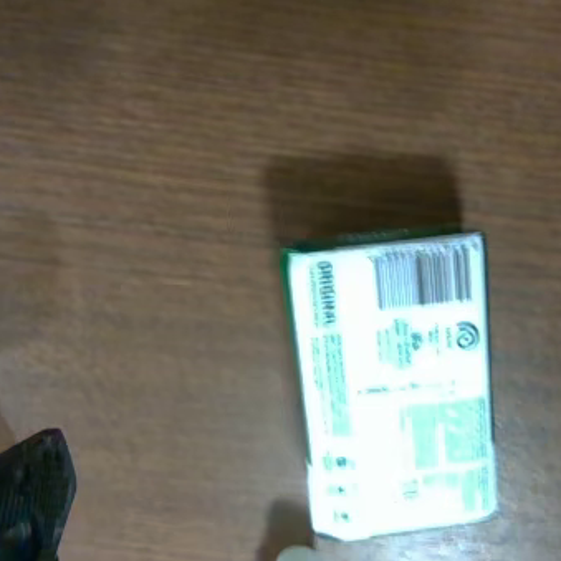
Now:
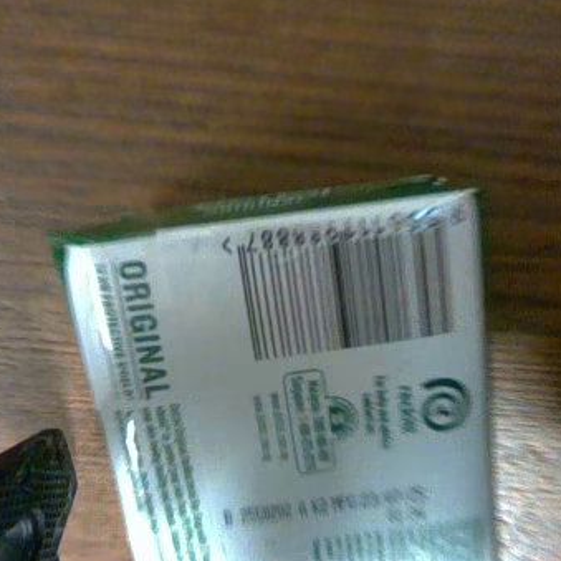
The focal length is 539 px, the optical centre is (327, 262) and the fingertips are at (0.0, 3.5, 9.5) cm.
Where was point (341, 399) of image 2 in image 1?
[418, 332]
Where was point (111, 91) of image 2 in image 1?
[289, 176]
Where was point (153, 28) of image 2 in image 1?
[315, 145]
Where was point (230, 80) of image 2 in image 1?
[354, 172]
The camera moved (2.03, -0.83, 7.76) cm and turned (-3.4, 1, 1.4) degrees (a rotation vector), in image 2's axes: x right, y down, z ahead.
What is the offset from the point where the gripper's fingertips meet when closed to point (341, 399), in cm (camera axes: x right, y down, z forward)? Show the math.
In image 1: (418, 332)
Lens distortion: small
Corrected for the turn = (418, 332) rotated by (3.4, -1, -1.4) degrees = (409, 297)
Parallax in y = 297 - 399 = -102 px
Pixels from centre = 297 - 262 = 35 px
Depth = (focal length · move down - pixels from centre · move ahead) / parallax = (539 · (-0.83) - 35 · 7.76) / (-102) = (-447.37 - 271.6) / (-102) = -718.97 / (-102) = 7.0 cm
Right of the camera = (x - centre x) · depth / focal length = (341 - 327) · 7.0 / 539 = 0.2 cm
Down from the camera = (y - centre y) · depth / focal length = (399 - 262) · 7.0 / 539 = 1.8 cm
From the fingertips = (right, down, depth) - fingertips = (0.2, 1.8, 7.0) - (0.0, 3.5, 9.5) = (0.2, -1.7, -2.5) cm
Between the fingers? no
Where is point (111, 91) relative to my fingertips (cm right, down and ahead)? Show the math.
In image 1: (289, 176)
Lens distortion: small
Corrected for the turn = (289, 176) rotated by (3.4, -1, -1.4) degrees = (277, 144)
Parallax in x = 277 - 111 = 166 px
Pixels from centre = 277 - 327 = -50 px
Depth = (focal length · move right - pixels from centre · move ahead) / parallax = (539 · 2.03 - (-50) · 7.76) / 166 = (1094.17 - (-388)) / 166 = 1482.17 / 166 = 8.9 cm
Right of the camera = (x - centre x) · depth / focal length = (111 - 327) · 8.9 / 539 = -3.6 cm
Down from the camera = (y - centre y) · depth / focal length = (91 - 262) · 8.9 / 539 = -2.8 cm
From the fingertips = (right, down, depth) - fingertips = (-3.6, -2.8, 8.9) - (0.0, 3.5, 9.5) = (-3.6, -6.3, -0.6) cm
Between the fingers? no
